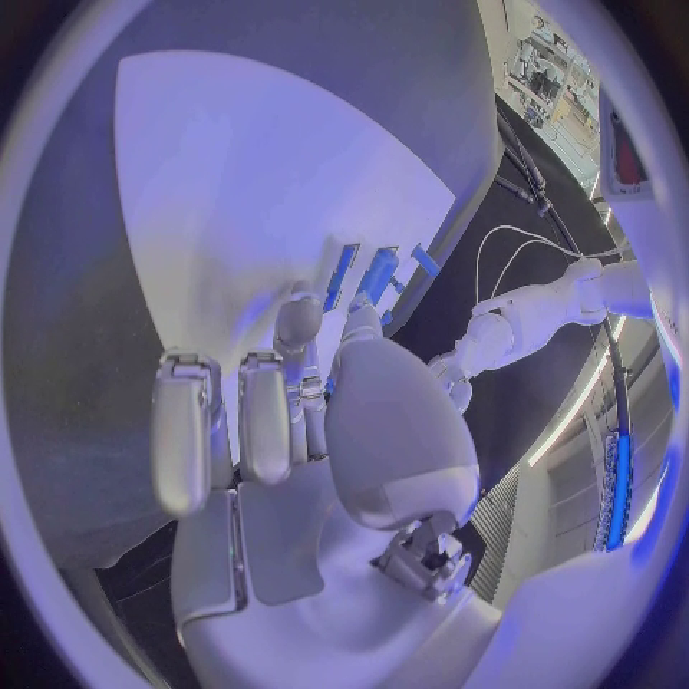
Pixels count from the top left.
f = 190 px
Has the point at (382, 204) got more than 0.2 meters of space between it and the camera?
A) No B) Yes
A) No
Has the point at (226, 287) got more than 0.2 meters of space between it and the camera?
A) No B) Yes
A) No
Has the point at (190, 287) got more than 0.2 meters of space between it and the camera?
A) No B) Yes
A) No
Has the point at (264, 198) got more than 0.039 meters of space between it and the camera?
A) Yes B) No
A) Yes
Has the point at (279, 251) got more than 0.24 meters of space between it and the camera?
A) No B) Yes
A) No
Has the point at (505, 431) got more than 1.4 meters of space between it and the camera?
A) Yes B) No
B) No
